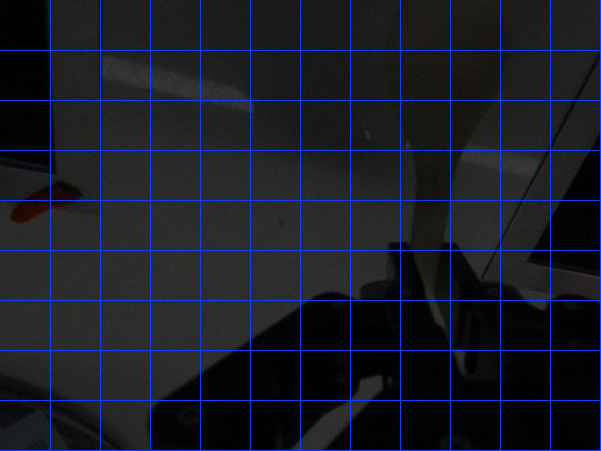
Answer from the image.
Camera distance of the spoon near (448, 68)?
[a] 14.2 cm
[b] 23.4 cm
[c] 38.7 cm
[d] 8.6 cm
a
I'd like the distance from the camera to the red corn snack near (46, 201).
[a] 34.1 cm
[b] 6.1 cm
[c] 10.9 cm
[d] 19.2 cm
d
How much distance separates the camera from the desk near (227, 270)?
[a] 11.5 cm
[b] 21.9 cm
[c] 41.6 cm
b
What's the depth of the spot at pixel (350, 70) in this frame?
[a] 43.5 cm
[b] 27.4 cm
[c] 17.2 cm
c
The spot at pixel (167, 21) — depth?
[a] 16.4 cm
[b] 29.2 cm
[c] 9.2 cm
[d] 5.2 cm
a
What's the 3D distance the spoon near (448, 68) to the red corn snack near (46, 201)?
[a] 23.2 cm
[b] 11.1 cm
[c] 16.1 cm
c
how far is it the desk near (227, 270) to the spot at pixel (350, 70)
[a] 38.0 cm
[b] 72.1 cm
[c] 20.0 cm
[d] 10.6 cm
d
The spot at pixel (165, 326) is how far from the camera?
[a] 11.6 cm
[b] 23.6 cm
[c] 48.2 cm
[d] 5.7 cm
b
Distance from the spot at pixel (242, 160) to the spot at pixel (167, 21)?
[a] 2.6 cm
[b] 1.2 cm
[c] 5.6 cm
c
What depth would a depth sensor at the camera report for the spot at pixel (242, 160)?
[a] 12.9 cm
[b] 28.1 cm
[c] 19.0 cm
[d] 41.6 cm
c
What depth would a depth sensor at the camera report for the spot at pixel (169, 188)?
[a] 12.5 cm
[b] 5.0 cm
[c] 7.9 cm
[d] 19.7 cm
d
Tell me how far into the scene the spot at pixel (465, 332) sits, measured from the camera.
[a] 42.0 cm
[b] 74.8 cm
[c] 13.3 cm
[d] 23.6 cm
c
